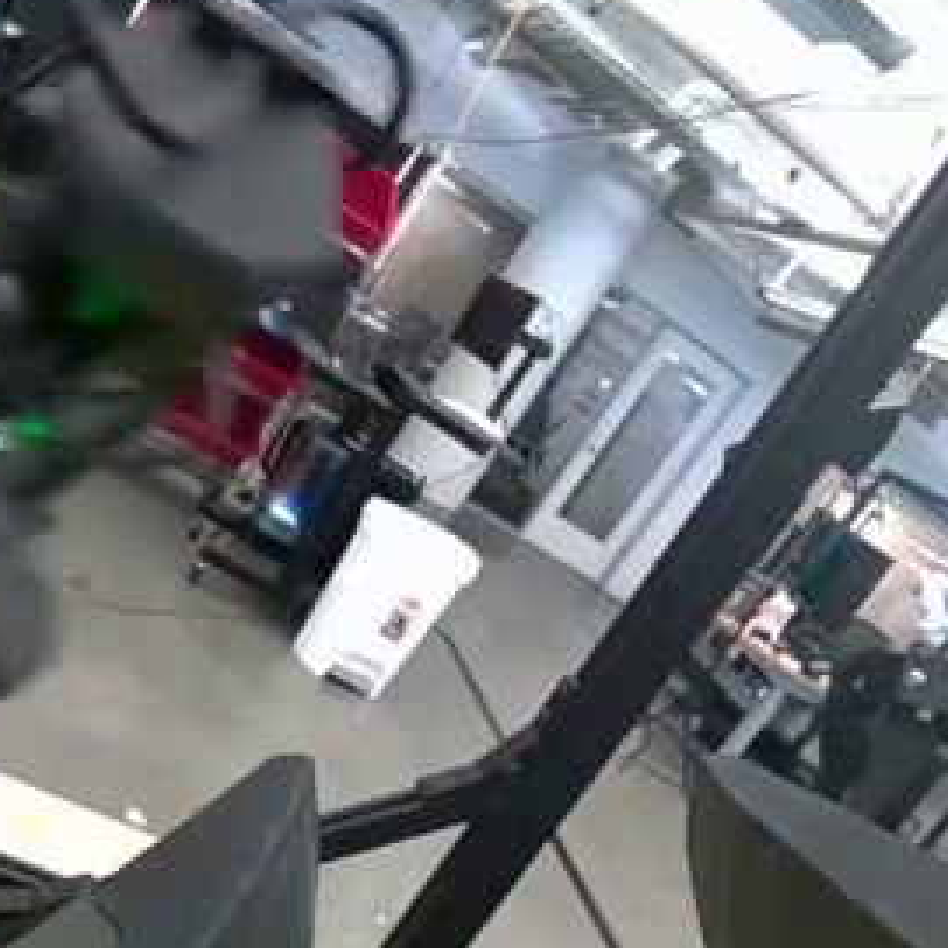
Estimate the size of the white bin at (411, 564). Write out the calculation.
True span ≈ 60.2 cm
Edges: (346, 681), (430, 523)
Apparent span = sqrt((430 - 346)^2 + (681 - 523)^2) = 179 px
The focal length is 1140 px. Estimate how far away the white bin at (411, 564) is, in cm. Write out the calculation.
Depth = focal length * true span / apparent span = 1140 * 60.2 / 179 = 383.4 cm
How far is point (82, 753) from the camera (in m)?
2.572
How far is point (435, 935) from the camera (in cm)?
67.8
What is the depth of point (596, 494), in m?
5.386
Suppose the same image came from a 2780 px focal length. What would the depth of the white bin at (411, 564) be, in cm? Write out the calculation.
Depth = focal length * true span / apparent span = 2780 * 60.2 / 179 = 934.9 cm
